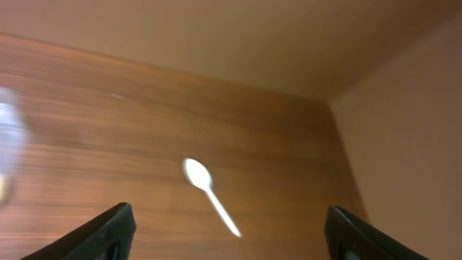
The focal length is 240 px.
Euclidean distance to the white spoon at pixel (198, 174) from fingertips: 38.5cm
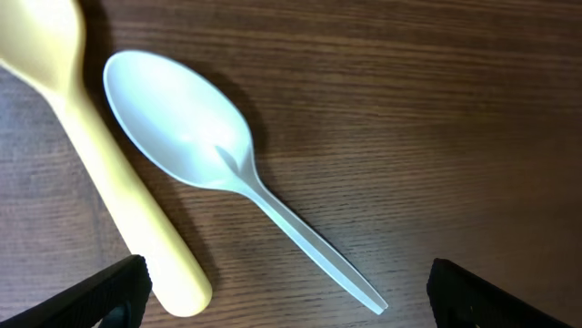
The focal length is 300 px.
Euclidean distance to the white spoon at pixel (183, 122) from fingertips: 6.7cm
